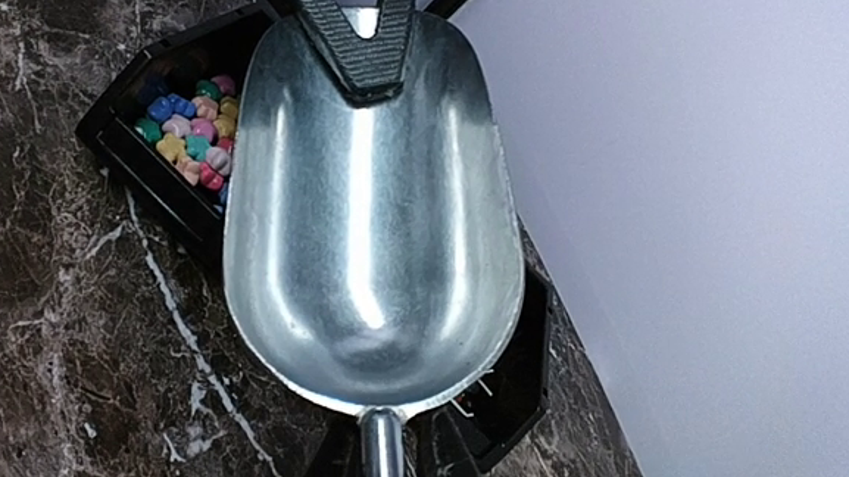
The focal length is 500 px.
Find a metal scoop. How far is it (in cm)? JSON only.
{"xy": [375, 265], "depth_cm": 12.5}
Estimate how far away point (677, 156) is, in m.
0.566
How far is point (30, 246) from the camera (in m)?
0.228
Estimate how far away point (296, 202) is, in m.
0.128
